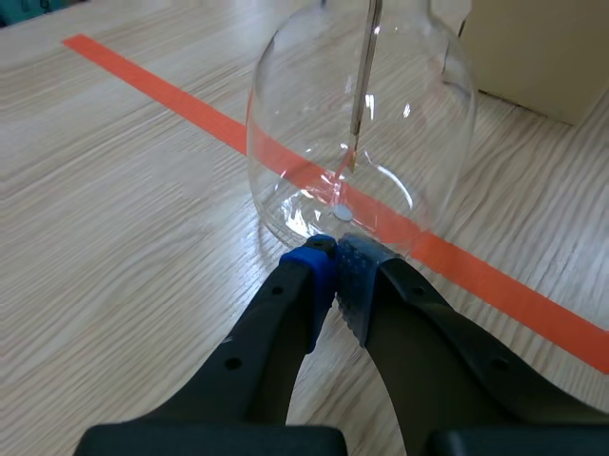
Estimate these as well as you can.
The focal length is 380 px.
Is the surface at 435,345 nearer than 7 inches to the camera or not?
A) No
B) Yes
B)
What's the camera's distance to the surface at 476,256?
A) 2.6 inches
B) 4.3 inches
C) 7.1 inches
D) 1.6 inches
C)
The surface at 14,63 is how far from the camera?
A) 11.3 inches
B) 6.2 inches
A)
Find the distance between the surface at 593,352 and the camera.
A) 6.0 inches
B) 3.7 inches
A)
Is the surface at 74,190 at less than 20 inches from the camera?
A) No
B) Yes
B)
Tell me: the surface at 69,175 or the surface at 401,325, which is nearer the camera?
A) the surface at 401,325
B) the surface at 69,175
A)
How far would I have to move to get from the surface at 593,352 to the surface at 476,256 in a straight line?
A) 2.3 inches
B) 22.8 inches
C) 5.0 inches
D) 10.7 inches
A)
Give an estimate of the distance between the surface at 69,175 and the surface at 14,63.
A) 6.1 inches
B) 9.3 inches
A)
